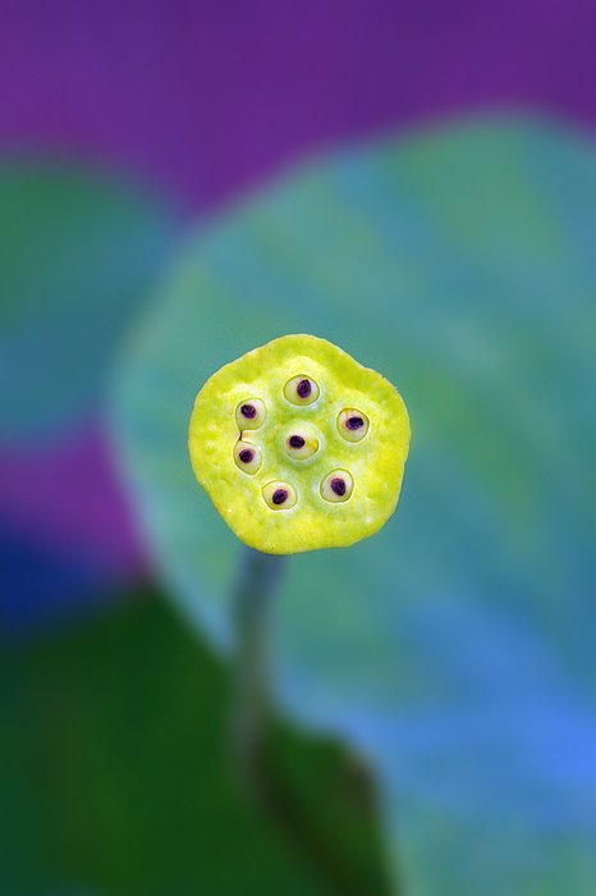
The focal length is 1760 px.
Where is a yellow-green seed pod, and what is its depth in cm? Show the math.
Pixel: (299, 446)
Endpoints: (202, 389), (394, 504)
Size in pixels = sqrt((394 - 202)^2 + (504 - 389)^2) = 224 px
True size ≈ 4.1 cm
Depth = focal length * true size / size in pixels = 1760 * 4.1 / 224 = 32.2 cm
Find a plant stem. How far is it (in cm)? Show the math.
Pixel: (252, 663)
Endpoints: (247, 789), (257, 551)
Size in pixels = sqrt((257 - 247)^2 + (789 - 551)^2) = 238 px
True size ≈ 5.6 cm
Depth = focal length * true size / size in pixels = 1760 * 5.6 / 238 = 41.4 cm
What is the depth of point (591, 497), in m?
0.535
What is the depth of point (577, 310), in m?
0.548
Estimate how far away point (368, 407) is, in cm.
32.8
